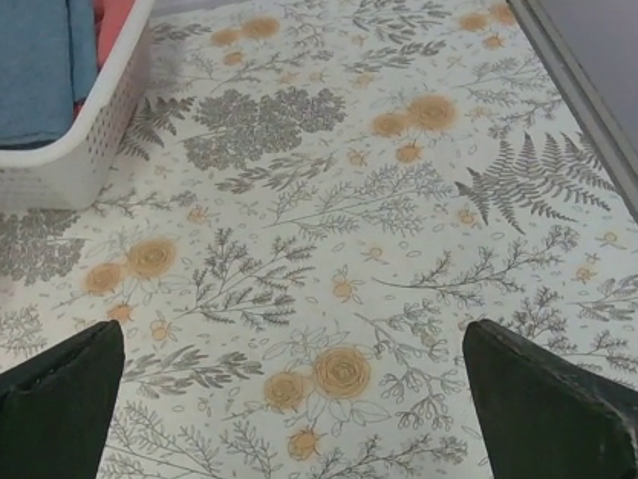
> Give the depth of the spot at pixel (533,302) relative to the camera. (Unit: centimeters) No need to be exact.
About 43 cm.
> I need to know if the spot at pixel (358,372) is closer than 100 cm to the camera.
Yep
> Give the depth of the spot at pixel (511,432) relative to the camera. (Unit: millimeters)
I'd estimate 120 mm.
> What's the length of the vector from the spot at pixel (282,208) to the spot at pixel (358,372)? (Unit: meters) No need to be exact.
Approximately 0.16 m.
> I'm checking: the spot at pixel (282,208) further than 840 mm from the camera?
Nope
